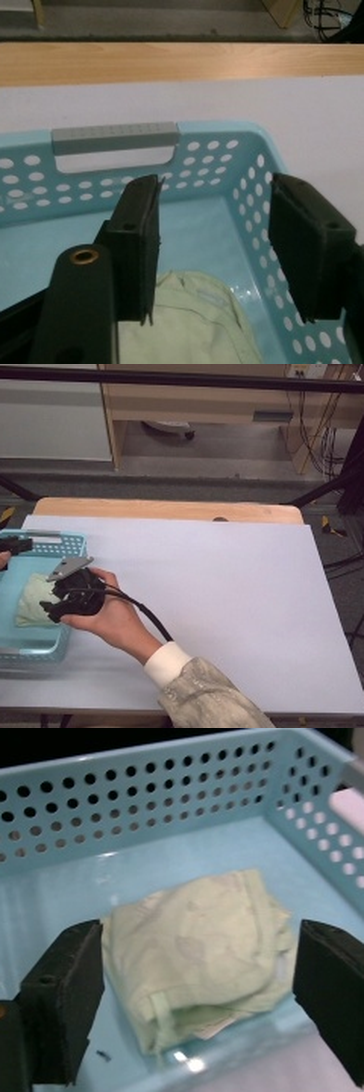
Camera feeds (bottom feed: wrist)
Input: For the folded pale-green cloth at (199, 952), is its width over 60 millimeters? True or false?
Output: true
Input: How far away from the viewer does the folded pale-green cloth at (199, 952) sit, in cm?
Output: It's roughly 20.9 centimeters from the lens.
